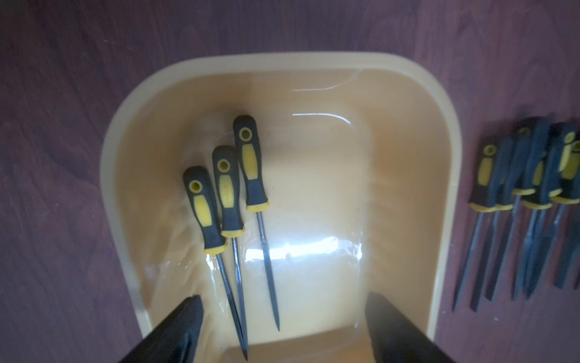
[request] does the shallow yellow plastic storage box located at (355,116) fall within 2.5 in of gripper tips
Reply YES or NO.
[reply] NO
